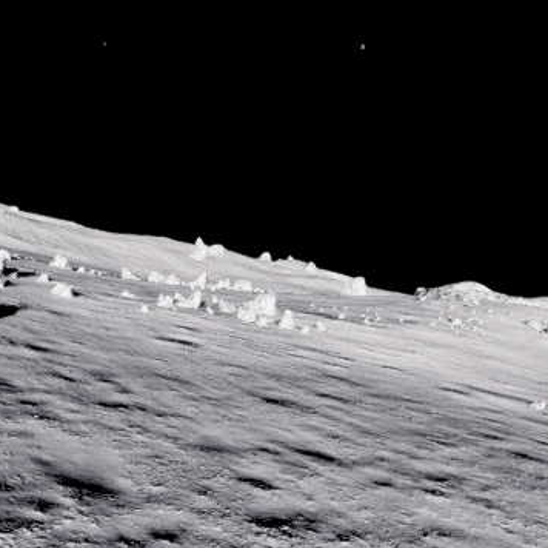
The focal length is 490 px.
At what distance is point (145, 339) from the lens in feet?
50.8

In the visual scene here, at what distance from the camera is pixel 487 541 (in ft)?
20.7

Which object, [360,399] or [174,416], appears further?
[360,399]

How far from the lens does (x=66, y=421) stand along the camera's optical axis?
23.5 ft

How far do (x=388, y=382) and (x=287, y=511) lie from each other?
11293 millimetres

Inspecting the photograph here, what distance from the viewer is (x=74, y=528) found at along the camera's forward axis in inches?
172

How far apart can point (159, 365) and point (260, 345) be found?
6.76 m

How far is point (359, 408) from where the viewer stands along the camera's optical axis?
12.3 meters

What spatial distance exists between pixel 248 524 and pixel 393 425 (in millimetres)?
6852

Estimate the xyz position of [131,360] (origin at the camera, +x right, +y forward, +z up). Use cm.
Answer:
(-363, 1212, -228)

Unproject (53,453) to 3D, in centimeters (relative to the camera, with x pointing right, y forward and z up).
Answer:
(-286, 593, -234)

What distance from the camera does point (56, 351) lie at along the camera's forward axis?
1137cm

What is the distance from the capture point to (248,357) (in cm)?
1584

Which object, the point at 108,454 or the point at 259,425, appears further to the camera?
the point at 259,425

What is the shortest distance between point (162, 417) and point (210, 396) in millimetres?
2181

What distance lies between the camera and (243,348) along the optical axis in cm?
1731

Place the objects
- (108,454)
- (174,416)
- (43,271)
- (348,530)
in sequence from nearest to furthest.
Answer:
1. (348,530)
2. (108,454)
3. (174,416)
4. (43,271)

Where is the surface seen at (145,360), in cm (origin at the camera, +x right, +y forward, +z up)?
(-337, 1245, -233)

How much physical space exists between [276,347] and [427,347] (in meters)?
11.4

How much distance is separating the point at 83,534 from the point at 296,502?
2.84 metres

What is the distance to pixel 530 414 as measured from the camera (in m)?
16.0

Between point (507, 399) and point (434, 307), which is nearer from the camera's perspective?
point (507, 399)

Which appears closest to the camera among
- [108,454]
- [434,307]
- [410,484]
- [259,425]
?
[108,454]
